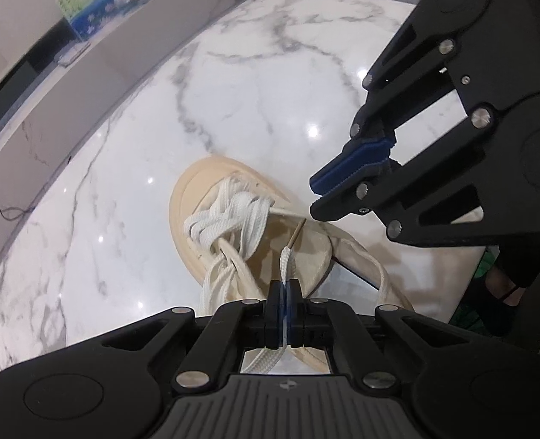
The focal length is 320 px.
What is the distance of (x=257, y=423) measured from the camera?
4.7 centimetres

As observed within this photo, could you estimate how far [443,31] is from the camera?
10.1 cm

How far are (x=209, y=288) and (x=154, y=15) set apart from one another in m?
1.537

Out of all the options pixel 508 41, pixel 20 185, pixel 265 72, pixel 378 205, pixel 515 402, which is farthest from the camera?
pixel 20 185

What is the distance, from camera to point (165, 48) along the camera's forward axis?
1375 mm

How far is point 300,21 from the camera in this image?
18.58 inches

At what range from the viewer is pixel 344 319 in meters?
0.098

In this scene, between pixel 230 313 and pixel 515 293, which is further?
pixel 515 293

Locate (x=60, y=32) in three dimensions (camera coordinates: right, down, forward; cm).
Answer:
(-108.5, -93.2, 114.2)

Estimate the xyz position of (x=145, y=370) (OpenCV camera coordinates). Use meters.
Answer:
(-0.029, 0.035, 0.063)

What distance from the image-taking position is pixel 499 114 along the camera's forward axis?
8.0 cm

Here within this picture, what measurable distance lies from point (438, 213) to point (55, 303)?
443 mm

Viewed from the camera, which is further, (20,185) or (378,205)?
(20,185)

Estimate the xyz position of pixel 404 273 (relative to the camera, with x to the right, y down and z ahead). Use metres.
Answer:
(0.112, 0.046, 0.246)

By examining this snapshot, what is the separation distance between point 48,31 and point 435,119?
1.716m

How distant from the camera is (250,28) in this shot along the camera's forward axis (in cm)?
50.3

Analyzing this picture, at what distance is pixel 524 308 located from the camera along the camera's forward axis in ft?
1.178

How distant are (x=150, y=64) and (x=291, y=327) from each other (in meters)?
1.609

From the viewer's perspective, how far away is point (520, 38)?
0.070 metres

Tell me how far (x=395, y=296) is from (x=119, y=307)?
0.280m

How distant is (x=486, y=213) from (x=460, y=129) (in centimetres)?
3.2

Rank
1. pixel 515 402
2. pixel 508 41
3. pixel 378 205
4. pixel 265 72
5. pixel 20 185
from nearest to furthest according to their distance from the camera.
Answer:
pixel 515 402, pixel 508 41, pixel 378 205, pixel 265 72, pixel 20 185

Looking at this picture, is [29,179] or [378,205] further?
[29,179]
